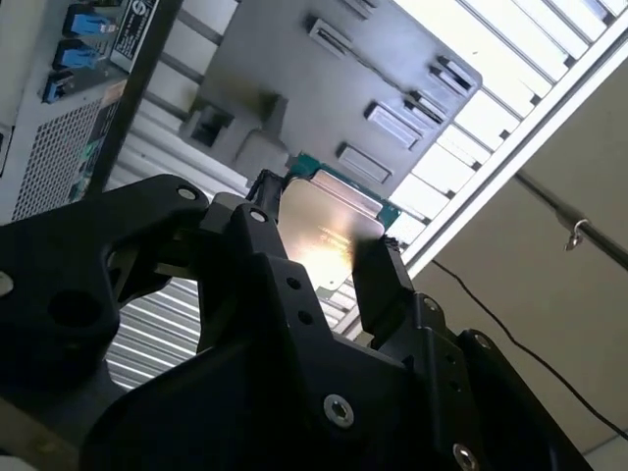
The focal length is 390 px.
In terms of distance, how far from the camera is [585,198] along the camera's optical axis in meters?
1.34

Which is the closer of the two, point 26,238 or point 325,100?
point 26,238

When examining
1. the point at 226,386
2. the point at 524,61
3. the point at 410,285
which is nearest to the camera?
the point at 226,386

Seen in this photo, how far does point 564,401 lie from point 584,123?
1473 mm

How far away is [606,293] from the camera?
151.7cm

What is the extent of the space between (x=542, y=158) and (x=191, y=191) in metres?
1.42

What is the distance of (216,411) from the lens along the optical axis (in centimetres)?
6.1

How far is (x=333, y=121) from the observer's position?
0.37 meters

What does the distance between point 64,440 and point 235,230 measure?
6.0cm

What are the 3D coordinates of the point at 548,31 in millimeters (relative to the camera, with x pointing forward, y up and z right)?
(343, 182, 210)

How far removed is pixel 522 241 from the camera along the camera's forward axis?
138.8cm

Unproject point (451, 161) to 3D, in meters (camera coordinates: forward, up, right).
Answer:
(0.405, 0.077, 0.145)

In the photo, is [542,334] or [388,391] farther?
[542,334]

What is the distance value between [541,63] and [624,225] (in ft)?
4.54

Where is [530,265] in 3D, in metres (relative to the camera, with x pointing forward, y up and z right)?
(1.445, -0.115, 0.814)

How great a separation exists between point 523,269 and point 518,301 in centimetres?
16.5

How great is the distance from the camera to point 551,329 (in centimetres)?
162.1

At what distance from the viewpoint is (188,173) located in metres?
0.41

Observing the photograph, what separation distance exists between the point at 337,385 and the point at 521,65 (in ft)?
1.29

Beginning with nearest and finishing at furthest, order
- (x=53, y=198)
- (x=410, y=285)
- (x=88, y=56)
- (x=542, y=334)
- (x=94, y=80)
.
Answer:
(x=410, y=285) → (x=88, y=56) → (x=94, y=80) → (x=53, y=198) → (x=542, y=334)

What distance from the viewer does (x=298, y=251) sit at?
0.491ft

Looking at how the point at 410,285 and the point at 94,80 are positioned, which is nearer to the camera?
the point at 410,285

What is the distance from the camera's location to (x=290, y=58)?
344 mm
